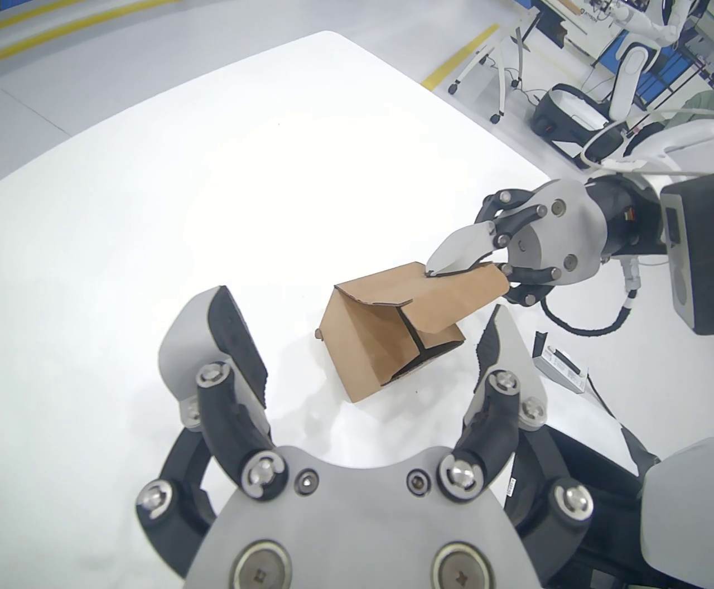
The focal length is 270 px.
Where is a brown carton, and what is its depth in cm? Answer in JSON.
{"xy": [365, 319], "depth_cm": 18.4}
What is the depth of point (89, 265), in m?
0.220
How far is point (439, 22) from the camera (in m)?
2.568
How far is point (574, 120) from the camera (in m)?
1.761
